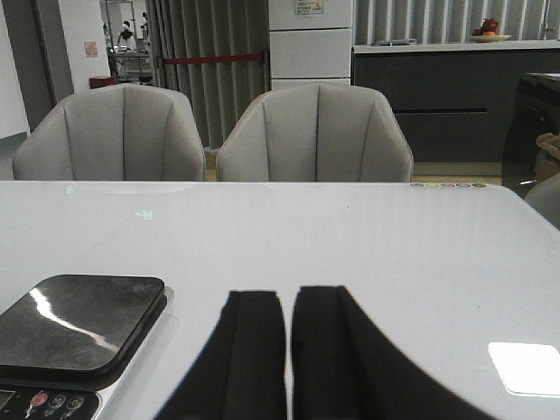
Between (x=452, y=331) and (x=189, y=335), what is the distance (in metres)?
0.259

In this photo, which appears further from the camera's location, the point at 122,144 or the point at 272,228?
the point at 122,144

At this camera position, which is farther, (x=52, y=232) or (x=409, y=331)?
(x=52, y=232)

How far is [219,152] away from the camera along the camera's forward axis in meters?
1.116

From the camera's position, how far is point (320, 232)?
0.667 m

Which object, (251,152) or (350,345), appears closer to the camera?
(350,345)

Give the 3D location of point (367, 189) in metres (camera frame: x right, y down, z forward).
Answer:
(0.165, -0.040, 0.844)

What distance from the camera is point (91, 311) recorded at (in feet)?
1.380

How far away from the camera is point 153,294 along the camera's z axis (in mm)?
443

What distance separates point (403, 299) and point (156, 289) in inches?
10.45

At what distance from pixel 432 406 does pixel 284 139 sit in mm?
1113

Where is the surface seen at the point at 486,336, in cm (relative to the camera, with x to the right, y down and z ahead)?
(19.8, 12.1, 43.4)

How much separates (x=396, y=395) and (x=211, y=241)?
0.576m

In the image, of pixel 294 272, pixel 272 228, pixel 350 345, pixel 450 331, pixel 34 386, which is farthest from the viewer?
pixel 272 228

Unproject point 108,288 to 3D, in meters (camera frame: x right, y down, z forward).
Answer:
(-0.174, 0.080, 0.456)

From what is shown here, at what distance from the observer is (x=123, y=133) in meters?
1.230

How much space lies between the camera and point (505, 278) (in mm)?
532

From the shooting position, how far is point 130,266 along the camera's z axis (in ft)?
1.910

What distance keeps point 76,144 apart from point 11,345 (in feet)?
3.044

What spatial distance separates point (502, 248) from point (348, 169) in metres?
0.572

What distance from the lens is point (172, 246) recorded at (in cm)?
63.7

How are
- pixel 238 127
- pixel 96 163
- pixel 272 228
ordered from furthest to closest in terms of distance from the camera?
pixel 96 163 > pixel 238 127 > pixel 272 228

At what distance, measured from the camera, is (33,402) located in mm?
336
